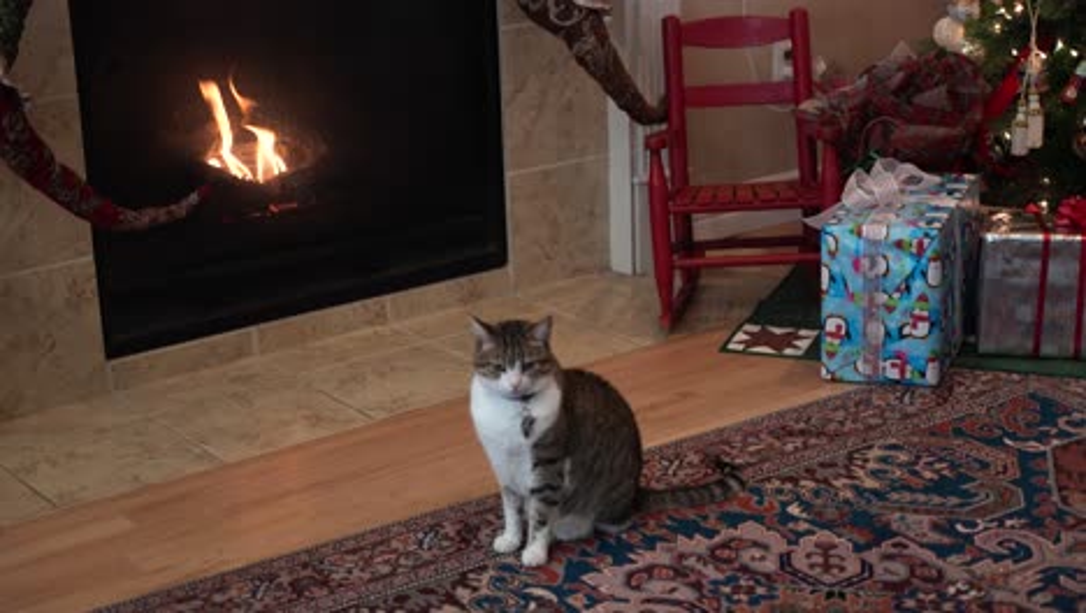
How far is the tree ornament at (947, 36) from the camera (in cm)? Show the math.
Opposite edges: (949, 16), (949, 51)
True size ≈ 9.7 cm
Apparent size = 51 - 16 = 35 px
Focal length ≈ 1570 px
Depth = focal length × true size / apparent size = 1570 × 9.7 / 35 = 435.1 cm
